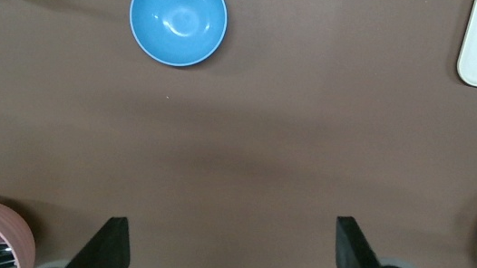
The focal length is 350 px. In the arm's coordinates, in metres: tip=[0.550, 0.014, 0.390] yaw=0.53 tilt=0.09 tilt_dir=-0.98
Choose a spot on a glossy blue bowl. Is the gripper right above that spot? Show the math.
Glossy blue bowl: at (177, 6)
Going straight down, the gripper lands at: (248, 87)
Gap right in the image ≈ -0.102 m
Gap up in the image ≈ 0.125 m
Image right, in the arm's axes = (cos(yaw), sin(yaw)) = (cos(0.53), sin(0.53)) = (0.863, 0.506)
Image up, in the arm's axes = (-sin(yaw), cos(yaw)) = (-0.506, 0.863)
Move = gap right × image right + gap up × image up = -0.102 × (0.863, 0.506) + 0.125 × (-0.506, 0.863) = (-0.151, 0.056) m
Target = tip + move = (0.550, 0.014) + (-0.151, 0.056) = (0.399, 0.070) m
Distance to move = √((-0.151)² + 0.056²) = 0.161 m
Lined up (within 0.02 m)? 0.161 ≥ 0.02, so no
